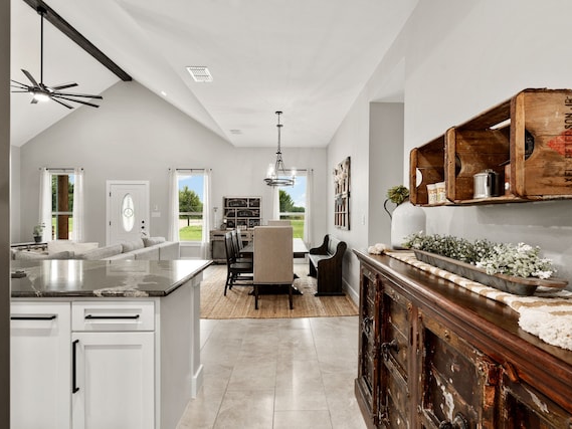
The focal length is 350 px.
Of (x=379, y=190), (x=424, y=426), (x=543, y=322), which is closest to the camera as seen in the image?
(x=543, y=322)

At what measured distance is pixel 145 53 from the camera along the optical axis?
533 cm

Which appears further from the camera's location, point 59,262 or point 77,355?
point 59,262

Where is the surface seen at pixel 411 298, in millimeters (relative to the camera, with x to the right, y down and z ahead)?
(485, 326, 1336)

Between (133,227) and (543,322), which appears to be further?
(133,227)

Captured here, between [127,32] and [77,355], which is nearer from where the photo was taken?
[77,355]

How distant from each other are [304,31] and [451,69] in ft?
5.12

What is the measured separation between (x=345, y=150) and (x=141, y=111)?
5586 mm

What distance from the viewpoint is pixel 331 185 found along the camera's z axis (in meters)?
7.95

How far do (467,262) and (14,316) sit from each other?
6.96 feet

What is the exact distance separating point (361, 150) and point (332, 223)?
317cm

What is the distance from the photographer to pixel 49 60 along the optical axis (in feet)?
21.9

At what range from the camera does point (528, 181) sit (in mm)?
912

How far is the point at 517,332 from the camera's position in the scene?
709 mm

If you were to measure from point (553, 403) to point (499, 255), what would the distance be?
0.53m

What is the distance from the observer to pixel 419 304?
4.10ft

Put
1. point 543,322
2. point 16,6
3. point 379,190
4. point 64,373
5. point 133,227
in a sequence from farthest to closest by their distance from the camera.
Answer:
point 133,227 > point 16,6 > point 379,190 > point 64,373 > point 543,322

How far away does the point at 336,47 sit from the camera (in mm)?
3365

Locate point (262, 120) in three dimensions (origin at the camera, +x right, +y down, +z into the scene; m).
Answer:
(-0.40, -1.67, 6.19)

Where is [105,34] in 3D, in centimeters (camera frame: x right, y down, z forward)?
(-266, -265, 520)

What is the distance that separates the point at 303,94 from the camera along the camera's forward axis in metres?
4.79

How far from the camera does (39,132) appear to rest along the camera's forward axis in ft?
28.7

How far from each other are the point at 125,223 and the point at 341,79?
6690 mm
